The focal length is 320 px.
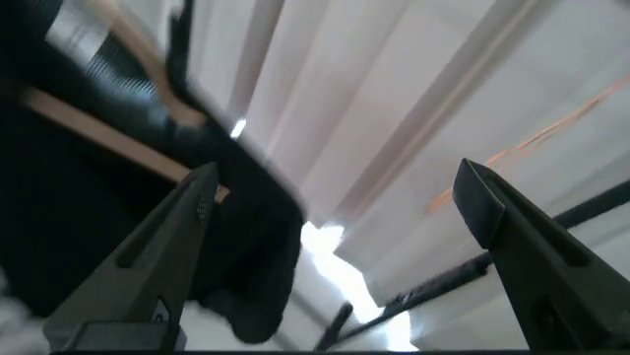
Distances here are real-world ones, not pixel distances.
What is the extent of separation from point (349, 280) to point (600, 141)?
89.8 centimetres

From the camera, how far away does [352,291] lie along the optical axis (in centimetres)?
124.1

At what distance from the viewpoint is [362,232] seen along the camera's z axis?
117.2 centimetres

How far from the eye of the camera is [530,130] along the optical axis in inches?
28.19

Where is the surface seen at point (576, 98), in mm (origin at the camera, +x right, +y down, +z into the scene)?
(537, -162, 634)

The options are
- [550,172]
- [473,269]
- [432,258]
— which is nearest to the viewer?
[473,269]

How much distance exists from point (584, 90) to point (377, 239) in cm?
72.6

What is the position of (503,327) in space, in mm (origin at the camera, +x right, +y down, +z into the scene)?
(613, 483, 1003)

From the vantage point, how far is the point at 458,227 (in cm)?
93.5

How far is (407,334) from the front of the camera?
1.190 m

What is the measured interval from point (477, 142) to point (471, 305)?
0.571 m

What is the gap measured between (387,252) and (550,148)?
2.026ft

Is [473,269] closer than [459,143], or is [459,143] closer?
[473,269]

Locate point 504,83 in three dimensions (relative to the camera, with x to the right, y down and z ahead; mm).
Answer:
(424, -208, 691)

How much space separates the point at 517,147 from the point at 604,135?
0.157 m

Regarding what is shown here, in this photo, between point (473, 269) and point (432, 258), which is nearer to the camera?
point (473, 269)

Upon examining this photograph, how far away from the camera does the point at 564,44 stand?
59.6cm

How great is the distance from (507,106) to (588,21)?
20.1 cm

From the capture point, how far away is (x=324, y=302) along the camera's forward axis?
3.916 feet

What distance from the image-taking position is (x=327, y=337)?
1127 mm

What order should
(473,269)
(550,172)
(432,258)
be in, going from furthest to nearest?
(432,258) → (550,172) → (473,269)

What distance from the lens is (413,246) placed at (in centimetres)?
106.2

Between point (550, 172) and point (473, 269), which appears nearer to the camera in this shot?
point (473, 269)
